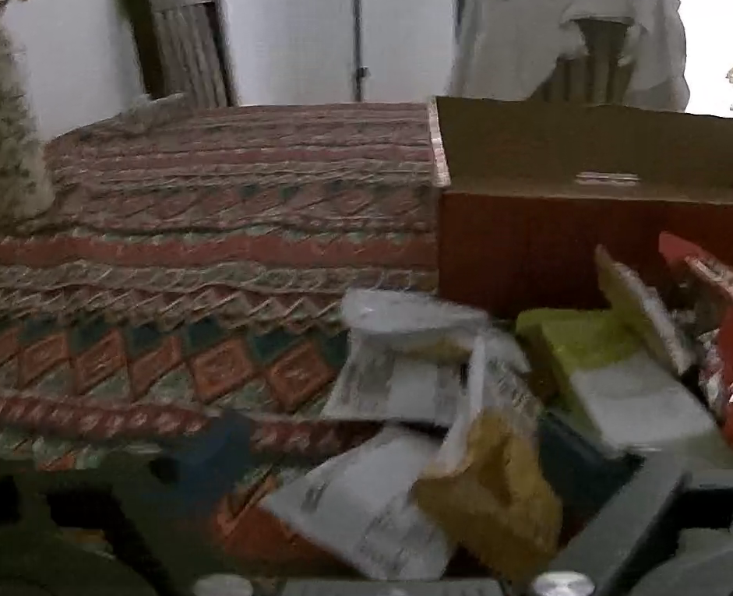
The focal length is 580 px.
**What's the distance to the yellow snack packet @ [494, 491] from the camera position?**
16.2 cm

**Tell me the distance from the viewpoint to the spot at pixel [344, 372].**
24.9 cm

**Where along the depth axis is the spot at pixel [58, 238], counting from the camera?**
40.2 cm

